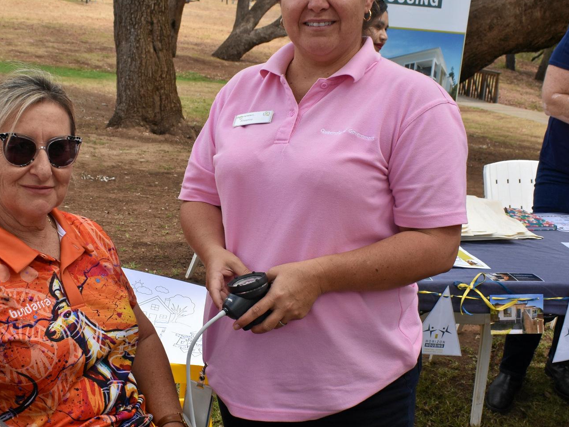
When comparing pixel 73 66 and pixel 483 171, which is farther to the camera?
pixel 73 66

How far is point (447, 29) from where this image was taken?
19.5 feet

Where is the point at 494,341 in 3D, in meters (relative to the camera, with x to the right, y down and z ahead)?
(1.35, 0.83, 5.38)

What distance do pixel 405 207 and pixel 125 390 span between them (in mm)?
896

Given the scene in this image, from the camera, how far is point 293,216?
197cm

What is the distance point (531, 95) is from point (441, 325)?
937 inches

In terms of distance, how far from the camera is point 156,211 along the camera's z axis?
7.57 m

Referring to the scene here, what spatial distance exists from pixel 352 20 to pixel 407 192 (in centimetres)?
45

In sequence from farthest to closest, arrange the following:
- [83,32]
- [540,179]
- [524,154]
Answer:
[83,32], [524,154], [540,179]

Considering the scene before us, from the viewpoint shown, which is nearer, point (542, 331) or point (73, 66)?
point (542, 331)

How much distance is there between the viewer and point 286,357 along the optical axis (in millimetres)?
2045

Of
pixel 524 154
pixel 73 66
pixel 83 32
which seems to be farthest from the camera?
pixel 83 32

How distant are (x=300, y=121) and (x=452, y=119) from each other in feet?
1.19

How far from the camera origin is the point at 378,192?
1.95 m

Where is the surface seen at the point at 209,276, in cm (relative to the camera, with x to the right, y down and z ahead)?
(-20, 16, 209)

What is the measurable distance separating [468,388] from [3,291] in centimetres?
334

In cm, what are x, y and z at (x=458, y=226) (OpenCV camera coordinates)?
(42, 3, 201)

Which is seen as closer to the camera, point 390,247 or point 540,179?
point 390,247

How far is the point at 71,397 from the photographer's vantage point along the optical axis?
203 cm

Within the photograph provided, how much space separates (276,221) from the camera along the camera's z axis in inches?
78.8

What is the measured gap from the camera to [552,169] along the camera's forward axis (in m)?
4.58

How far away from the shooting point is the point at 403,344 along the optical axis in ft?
6.84

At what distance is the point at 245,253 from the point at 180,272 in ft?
12.8
